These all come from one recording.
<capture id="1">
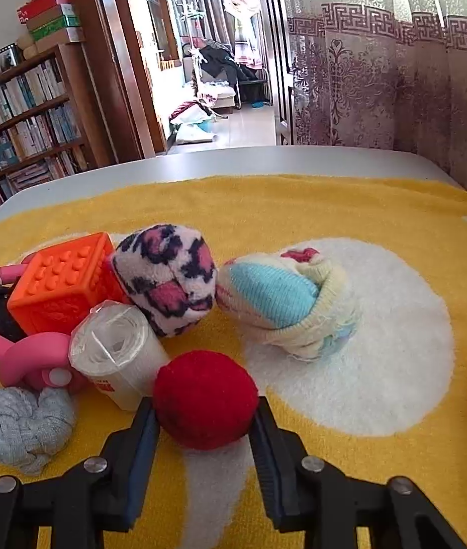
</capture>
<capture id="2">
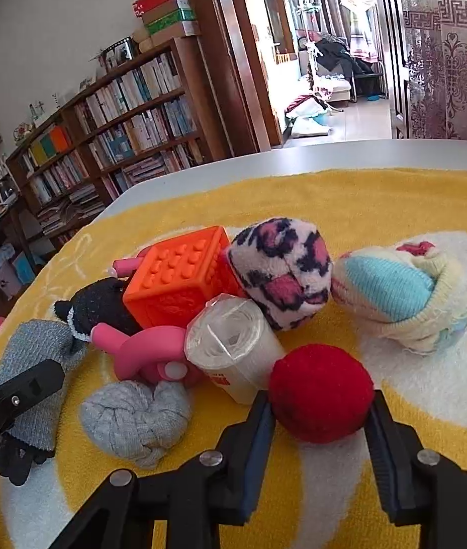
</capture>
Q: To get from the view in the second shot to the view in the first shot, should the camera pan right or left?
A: right
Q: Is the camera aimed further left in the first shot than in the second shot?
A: no
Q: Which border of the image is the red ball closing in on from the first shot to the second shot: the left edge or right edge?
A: right edge
